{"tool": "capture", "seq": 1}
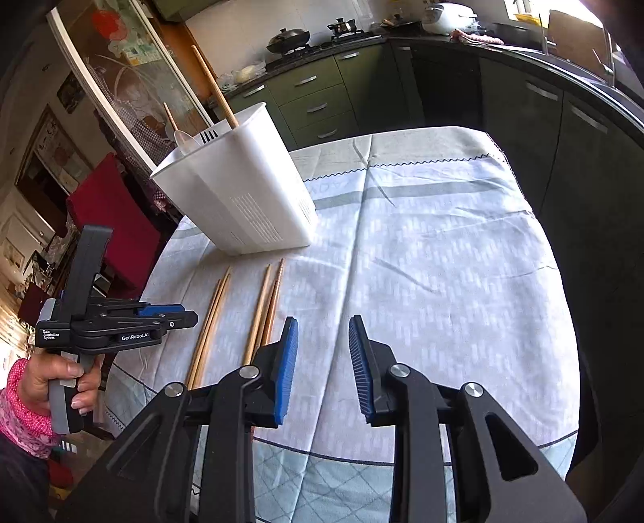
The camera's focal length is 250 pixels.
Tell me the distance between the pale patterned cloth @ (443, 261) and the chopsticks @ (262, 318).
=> 19.2 cm
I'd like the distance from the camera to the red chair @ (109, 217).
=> 79.2 cm
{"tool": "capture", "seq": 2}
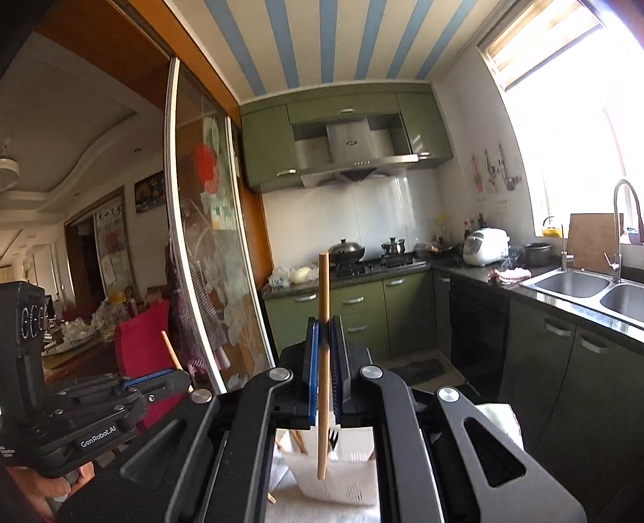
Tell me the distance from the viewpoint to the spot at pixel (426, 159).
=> 179.8 cm
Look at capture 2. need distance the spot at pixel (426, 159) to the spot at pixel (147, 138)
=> 299.0 cm
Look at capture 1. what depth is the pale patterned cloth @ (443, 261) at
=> 21.6 cm
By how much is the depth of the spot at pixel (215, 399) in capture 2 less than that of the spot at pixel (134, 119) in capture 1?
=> 60.3 cm
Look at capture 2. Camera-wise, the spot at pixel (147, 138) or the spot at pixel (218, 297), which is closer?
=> the spot at pixel (218, 297)
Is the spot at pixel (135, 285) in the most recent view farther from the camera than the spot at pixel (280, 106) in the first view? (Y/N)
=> Y
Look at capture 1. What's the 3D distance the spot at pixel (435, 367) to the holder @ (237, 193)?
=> 23.4 cm
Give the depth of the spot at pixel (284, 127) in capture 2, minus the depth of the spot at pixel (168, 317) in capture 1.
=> 158.8 cm
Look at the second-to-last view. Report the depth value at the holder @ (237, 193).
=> 22.5 cm
